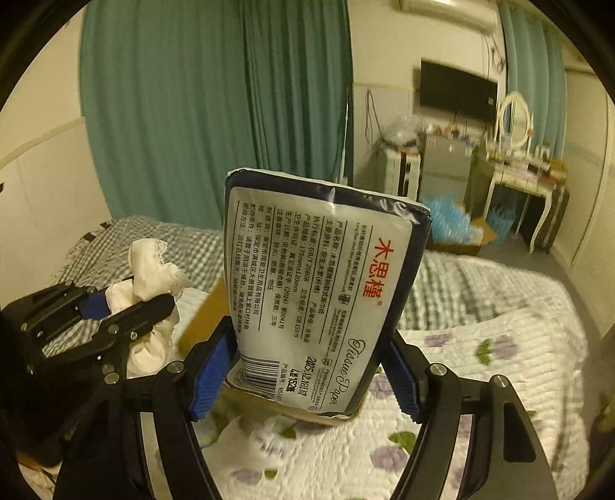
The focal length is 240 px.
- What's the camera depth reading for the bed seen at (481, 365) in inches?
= 9.4
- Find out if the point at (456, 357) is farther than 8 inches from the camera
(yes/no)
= Yes.
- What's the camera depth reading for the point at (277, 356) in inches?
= 3.8
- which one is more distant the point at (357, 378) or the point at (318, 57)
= point at (318, 57)
